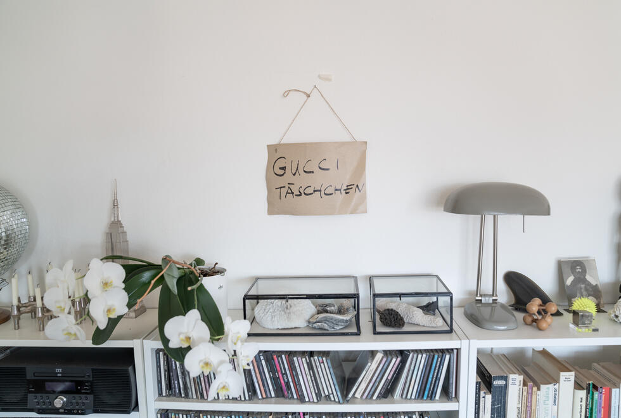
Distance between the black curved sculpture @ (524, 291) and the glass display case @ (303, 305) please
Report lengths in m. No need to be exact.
~0.61 m

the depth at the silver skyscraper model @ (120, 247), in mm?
Roughly 1327 mm from the viewpoint.

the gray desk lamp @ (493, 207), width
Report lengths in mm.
Probably around 249 mm.

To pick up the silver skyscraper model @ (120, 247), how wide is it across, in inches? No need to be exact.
Somewhere near 3 in.

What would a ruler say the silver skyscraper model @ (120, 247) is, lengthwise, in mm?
It's 397 mm long.

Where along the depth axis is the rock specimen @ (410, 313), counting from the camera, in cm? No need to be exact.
120 cm from the camera.

